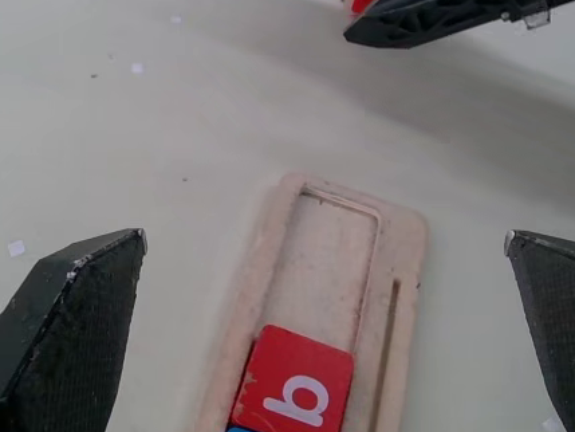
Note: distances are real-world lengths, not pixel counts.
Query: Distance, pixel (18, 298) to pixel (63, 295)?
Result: 0.6 cm
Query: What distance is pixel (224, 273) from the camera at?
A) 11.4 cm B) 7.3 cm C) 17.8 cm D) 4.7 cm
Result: C
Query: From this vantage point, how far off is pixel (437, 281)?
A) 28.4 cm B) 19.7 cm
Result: B
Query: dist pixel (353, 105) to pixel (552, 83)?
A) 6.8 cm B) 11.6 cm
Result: B
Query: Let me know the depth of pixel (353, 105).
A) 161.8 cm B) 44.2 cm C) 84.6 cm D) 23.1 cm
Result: D
